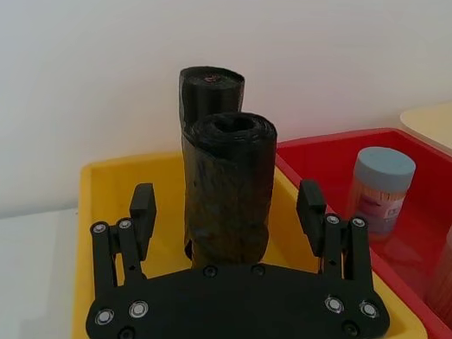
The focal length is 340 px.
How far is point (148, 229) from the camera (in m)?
0.161
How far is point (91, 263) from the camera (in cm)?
22.2
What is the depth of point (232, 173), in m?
0.163
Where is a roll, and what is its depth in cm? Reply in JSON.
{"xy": [229, 148], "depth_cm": 16.1}
